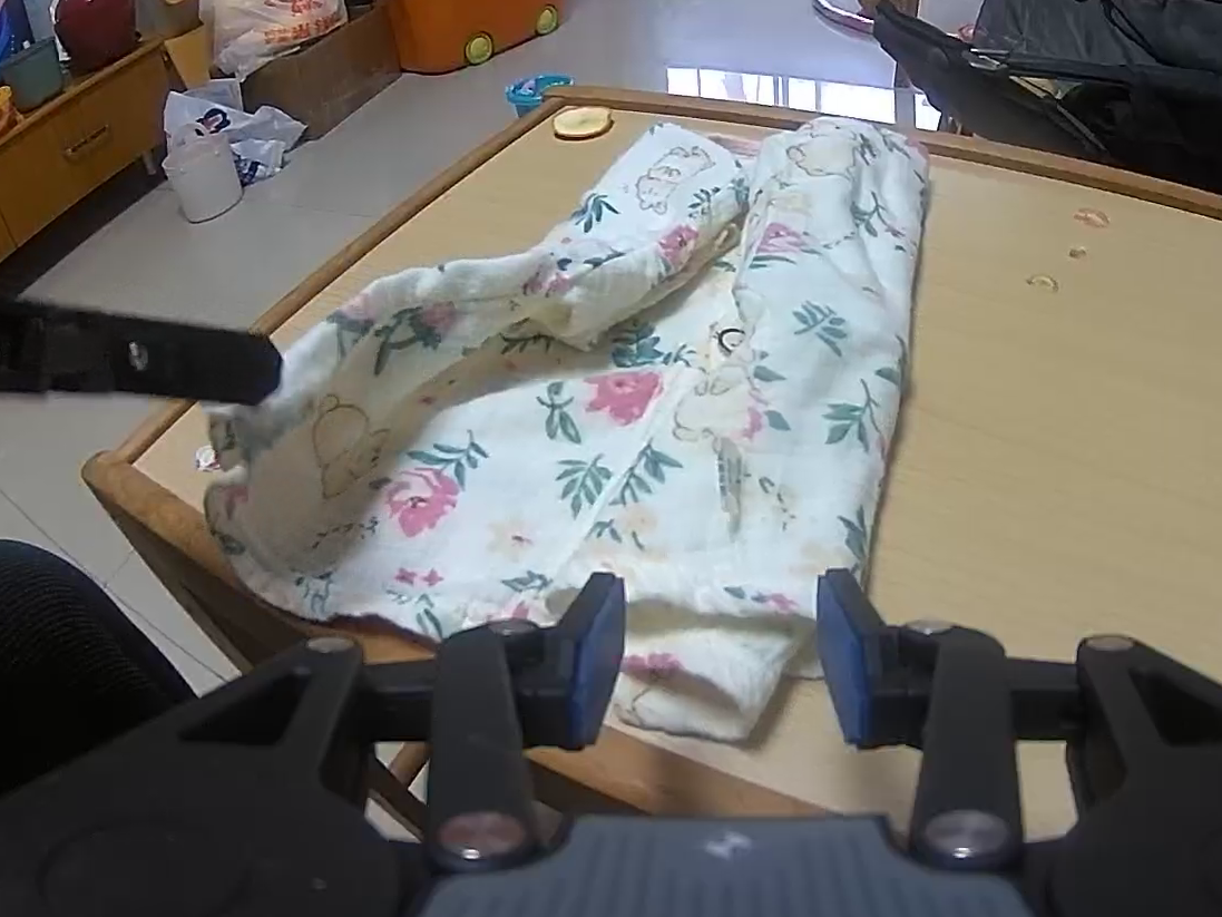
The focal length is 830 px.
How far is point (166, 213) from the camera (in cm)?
152.9
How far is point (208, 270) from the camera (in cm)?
131.8
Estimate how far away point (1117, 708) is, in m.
0.07
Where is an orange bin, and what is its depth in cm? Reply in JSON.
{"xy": [455, 12], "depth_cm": 186.2}
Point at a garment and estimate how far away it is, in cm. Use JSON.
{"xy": [702, 394], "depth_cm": 25.7}
